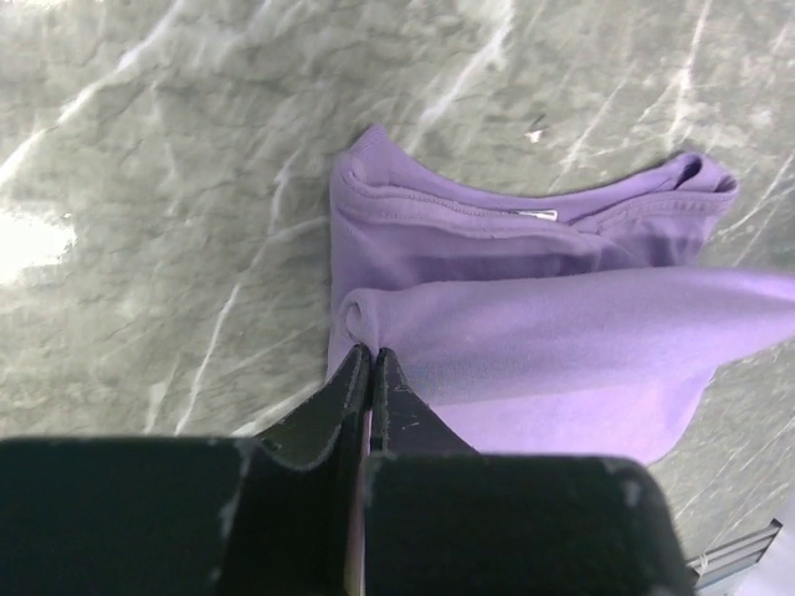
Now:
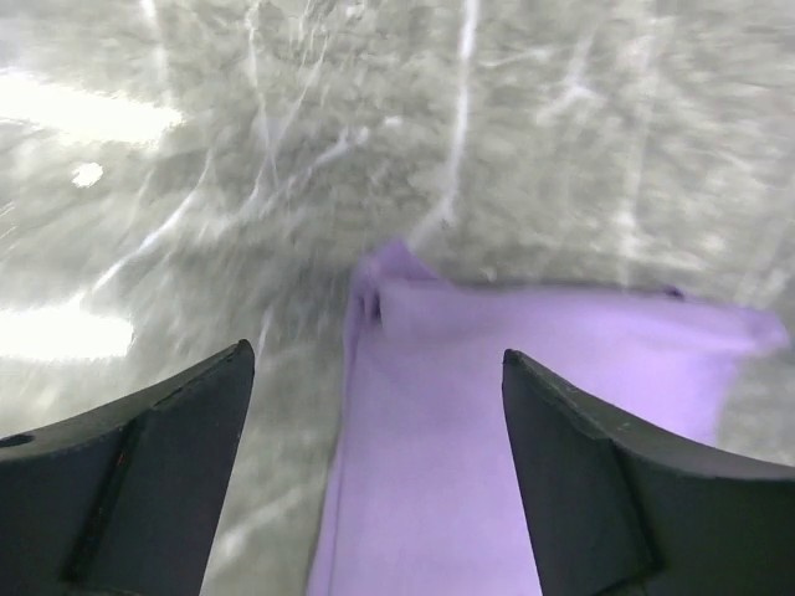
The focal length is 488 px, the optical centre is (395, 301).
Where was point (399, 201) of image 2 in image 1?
[443, 32]
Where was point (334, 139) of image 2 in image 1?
out of view
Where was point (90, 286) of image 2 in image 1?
[55, 121]
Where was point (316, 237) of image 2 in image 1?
[343, 73]
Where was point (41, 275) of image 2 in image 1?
out of view
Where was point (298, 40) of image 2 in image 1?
out of view
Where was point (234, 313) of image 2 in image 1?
[244, 168]
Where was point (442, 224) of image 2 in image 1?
[490, 67]
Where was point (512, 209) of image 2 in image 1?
[567, 55]
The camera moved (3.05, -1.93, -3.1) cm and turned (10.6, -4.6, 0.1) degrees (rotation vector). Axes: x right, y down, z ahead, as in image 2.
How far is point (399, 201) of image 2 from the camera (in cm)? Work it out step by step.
Match in image 1: (443, 32)
Lens distortion: small
With the camera's turn undone = (443, 32) rotated by (-10.6, 4.6, -0.1) degrees = (477, 138)
Shift in x = 477 - 399 = 78 px
Pixels from centre = 477 - 395 = 82 px
Depth = (focal length · move right - pixels from centre · move ahead) / shift = (488 · 3.05 - 82 · (-3.1)) / 78 = (1488.4 - (-254.2)) / 78 = 1742.6 / 78 = 22.3 cm
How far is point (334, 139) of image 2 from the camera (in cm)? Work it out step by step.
Match in image 1: out of view, so can't triangulate
Depth by eye ≈ 20.2 cm
